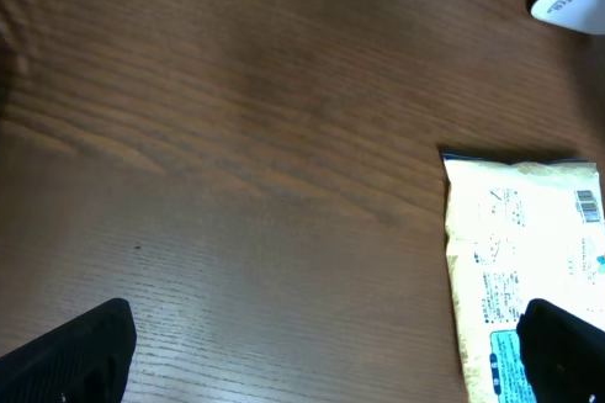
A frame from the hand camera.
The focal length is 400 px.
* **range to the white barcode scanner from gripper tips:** 0.35 m
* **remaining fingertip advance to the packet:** 0.18 m
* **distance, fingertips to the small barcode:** 0.28 m
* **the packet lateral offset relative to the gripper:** Right by 0.16 m
